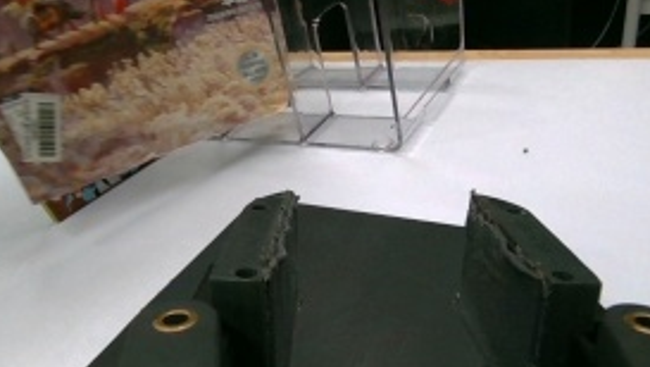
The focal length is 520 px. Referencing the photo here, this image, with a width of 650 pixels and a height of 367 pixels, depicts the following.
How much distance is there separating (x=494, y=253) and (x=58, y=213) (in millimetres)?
362

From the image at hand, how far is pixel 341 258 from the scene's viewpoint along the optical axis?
0.211 metres

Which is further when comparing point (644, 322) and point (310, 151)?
point (310, 151)

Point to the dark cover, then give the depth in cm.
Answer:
[372,327], 17.7 cm

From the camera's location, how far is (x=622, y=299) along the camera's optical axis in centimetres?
20.9

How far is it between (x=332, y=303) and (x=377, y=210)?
0.118 meters

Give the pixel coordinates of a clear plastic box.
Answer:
[360,65]

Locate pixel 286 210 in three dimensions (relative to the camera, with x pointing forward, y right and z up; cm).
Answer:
(9.7, -0.7, -0.5)

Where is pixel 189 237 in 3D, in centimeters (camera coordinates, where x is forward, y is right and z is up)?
(32.1, -8.3, -3.3)

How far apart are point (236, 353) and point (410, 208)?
0.230m

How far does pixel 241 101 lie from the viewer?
390mm

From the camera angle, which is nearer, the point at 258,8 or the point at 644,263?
the point at 644,263

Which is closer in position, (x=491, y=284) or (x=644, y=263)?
(x=491, y=284)

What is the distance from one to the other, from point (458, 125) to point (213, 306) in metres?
0.319

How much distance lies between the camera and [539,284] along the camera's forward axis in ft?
0.236

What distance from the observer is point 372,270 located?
201mm

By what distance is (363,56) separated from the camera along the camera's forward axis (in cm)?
45.7

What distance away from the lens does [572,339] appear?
72 mm

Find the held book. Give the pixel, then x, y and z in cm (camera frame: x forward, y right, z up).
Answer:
(132,41), at (34.5, -12.5, 9.1)

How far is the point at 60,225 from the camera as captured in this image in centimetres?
37.2
